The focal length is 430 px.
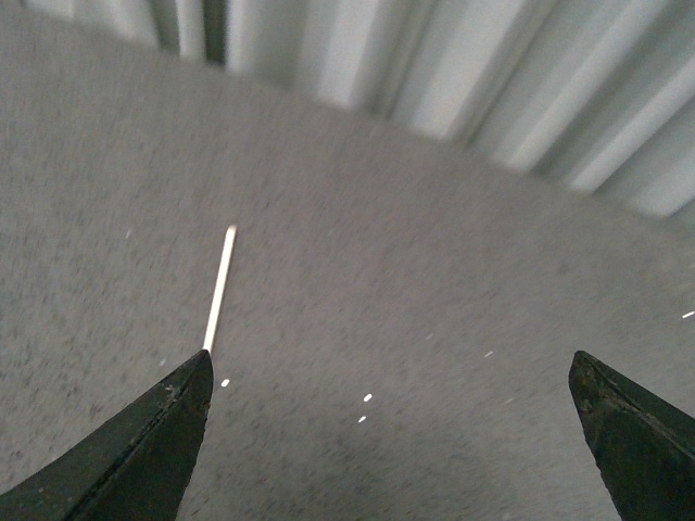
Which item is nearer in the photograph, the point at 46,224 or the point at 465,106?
the point at 46,224

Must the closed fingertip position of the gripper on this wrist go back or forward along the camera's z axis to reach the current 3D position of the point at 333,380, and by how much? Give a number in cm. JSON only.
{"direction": "forward", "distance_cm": 22.9}

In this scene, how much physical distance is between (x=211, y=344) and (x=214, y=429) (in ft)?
0.20

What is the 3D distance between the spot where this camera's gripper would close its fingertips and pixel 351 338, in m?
0.26

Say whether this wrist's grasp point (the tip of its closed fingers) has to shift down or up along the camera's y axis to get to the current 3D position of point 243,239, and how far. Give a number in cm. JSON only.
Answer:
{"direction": "up", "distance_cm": 4.6}

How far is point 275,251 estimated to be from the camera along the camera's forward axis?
0.38 m

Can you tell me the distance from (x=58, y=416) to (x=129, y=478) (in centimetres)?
26.0

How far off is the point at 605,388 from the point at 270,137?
1.426 ft

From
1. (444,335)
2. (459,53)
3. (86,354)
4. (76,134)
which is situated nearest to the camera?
(86,354)

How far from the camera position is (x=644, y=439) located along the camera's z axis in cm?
7.7

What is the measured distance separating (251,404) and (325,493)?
7.8cm

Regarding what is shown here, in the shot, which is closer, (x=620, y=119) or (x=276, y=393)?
(x=276, y=393)

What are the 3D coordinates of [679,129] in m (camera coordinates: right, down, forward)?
(0.409, -0.168, 0.529)

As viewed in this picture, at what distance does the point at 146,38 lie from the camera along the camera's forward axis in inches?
19.75

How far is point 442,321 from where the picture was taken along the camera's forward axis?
38.5 cm

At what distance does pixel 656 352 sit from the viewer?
17.01 inches

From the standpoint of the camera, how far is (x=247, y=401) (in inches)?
11.99

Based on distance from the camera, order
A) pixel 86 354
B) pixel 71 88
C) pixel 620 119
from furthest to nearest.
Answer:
1. pixel 620 119
2. pixel 71 88
3. pixel 86 354

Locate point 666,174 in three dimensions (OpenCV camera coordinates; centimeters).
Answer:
(42.1, -12.1, 56.6)

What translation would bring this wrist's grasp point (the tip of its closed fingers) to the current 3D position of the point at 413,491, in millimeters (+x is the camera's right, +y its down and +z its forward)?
(37, 134, 199)

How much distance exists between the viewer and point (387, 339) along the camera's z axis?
0.36 meters

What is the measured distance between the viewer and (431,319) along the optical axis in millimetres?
384

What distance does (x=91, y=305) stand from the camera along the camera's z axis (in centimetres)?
31.5

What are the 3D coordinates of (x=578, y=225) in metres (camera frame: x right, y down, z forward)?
(0.277, -0.049, 0.518)

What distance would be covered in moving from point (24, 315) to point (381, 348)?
26.2 cm

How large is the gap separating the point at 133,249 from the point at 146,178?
3.16 inches

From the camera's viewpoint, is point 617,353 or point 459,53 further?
point 459,53
